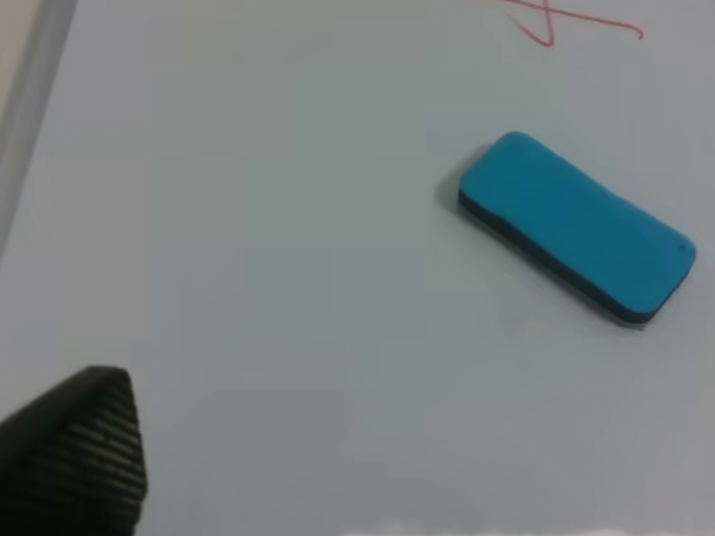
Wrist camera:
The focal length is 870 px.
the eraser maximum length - 11 cm
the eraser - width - 5 cm
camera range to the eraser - 40 cm
